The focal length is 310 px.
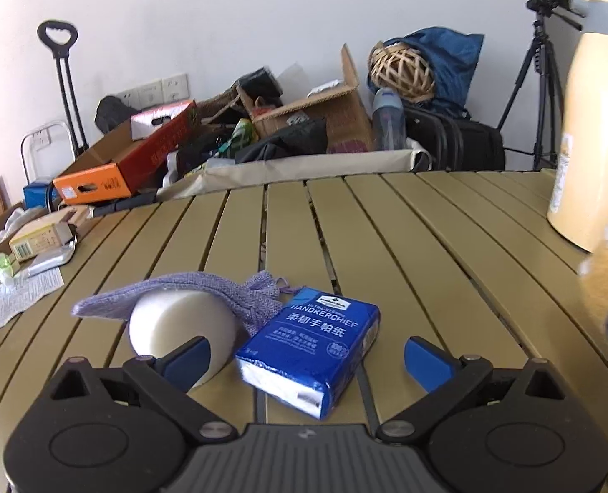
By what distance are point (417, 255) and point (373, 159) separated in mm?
286

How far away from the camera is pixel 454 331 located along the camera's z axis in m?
0.189

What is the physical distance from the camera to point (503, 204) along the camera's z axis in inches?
13.99

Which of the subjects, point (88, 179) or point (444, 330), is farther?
point (88, 179)

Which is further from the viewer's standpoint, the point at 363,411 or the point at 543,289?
the point at 543,289

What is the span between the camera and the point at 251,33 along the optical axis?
80.1 centimetres

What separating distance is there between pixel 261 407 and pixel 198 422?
0.109m

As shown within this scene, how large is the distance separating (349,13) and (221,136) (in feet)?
2.113

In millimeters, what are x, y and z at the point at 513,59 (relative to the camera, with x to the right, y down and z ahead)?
(797, -735, 833)

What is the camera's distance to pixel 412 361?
123 millimetres

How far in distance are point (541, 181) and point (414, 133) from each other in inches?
10.77

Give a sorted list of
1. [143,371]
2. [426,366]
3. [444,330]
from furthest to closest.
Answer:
1. [444,330]
2. [426,366]
3. [143,371]

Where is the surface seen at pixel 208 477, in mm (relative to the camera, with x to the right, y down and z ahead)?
(-17, 41, 42)

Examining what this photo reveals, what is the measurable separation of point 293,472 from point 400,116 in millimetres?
667

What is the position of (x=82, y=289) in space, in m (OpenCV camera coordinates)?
(-0.242, 0.043, 0.277)

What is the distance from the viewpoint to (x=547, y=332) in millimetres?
169

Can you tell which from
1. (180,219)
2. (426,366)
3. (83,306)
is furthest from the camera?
(180,219)

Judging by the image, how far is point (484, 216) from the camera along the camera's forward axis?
330mm

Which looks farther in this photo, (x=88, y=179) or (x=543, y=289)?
(x=88, y=179)

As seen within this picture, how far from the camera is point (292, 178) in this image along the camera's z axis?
1.637 feet

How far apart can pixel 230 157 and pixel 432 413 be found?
60.0 centimetres

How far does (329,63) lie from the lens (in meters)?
0.865

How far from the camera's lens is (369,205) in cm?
37.9
